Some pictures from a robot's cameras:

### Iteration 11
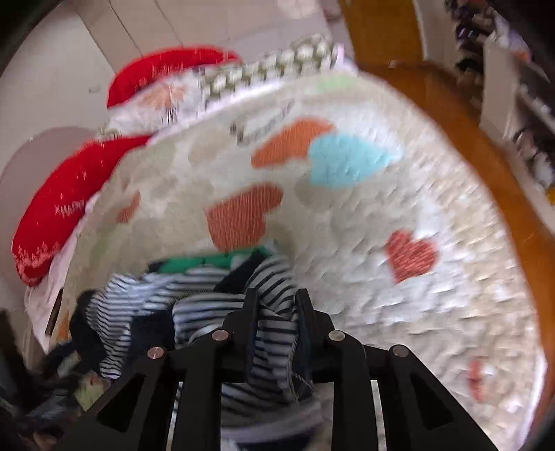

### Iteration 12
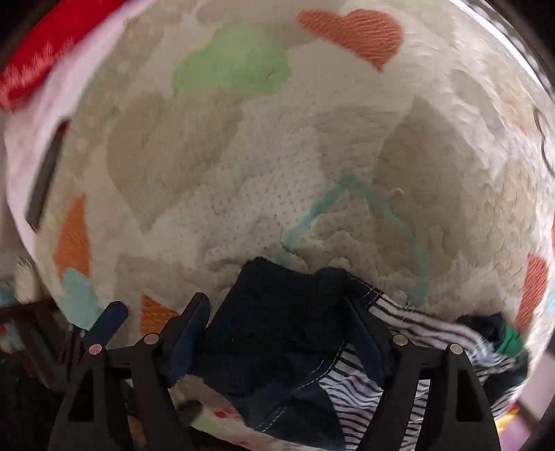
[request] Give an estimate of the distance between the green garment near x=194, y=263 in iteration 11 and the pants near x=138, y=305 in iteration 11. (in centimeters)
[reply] Approx. 7.1 cm
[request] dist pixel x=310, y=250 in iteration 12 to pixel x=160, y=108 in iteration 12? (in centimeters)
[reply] Approx. 14.6 cm
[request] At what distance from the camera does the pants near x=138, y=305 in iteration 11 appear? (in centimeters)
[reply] Approx. 16.6 cm
